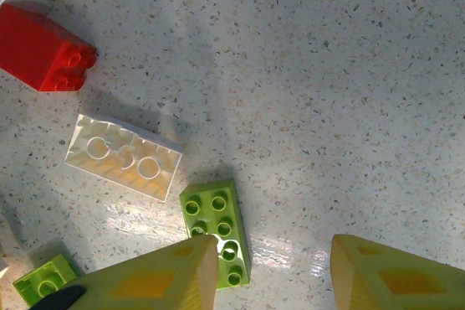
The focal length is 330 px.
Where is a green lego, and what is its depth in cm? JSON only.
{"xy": [211, 208], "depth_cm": 19.5}
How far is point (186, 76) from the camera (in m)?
0.206
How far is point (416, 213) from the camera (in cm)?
21.3
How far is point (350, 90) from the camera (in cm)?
20.5
